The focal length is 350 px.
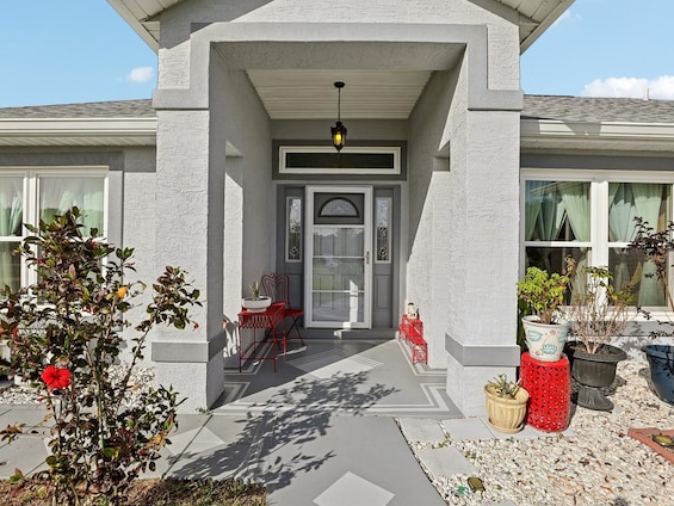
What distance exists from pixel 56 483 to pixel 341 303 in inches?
171

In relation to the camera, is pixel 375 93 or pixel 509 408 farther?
pixel 375 93

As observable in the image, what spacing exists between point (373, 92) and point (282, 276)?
3073 mm

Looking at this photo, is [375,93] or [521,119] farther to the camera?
[375,93]

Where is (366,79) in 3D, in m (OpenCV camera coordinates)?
(0.36, -2.11, 4.21)

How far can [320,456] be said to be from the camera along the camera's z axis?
2410 mm

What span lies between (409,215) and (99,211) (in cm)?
425

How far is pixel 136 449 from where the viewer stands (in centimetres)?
165

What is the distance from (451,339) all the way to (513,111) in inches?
82.2

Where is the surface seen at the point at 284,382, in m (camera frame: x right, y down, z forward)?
(-0.55, 1.37, 3.65)

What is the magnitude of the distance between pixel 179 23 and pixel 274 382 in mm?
3506

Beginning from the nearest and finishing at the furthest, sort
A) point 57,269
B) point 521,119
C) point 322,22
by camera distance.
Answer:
point 57,269 → point 322,22 → point 521,119

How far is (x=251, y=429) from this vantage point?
2753 mm

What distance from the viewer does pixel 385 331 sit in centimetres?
550

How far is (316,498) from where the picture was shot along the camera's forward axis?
2.03m

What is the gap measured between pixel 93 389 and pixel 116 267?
623 millimetres

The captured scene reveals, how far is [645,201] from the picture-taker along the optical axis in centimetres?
433

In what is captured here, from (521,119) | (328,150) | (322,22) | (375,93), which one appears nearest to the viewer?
(322,22)

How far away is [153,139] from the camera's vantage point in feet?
12.9

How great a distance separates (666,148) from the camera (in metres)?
3.96

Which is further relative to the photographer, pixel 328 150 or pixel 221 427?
pixel 328 150

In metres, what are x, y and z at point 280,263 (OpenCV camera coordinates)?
(-0.93, 0.17, 5.73)

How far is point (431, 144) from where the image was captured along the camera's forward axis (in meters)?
4.18
